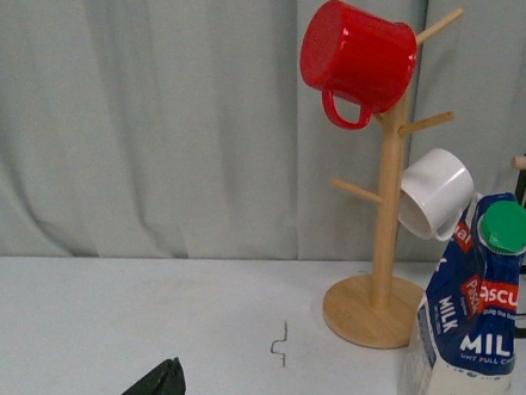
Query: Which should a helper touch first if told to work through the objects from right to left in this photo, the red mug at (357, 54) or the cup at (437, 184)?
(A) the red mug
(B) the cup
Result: B
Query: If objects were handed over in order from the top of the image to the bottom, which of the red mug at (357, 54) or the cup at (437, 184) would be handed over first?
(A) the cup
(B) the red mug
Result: B
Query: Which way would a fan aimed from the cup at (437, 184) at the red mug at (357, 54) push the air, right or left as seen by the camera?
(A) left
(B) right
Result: A
